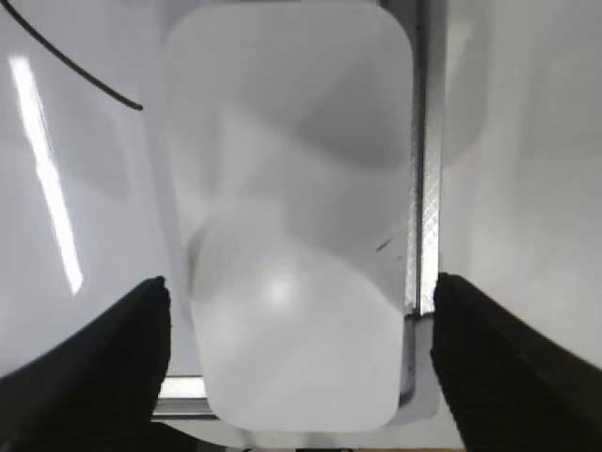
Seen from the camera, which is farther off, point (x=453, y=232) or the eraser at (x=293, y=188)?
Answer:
point (x=453, y=232)
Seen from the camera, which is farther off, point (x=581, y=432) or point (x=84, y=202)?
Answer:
point (x=84, y=202)
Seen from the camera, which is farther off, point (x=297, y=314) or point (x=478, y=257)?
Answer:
point (x=478, y=257)
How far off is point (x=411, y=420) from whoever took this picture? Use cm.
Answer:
17.7
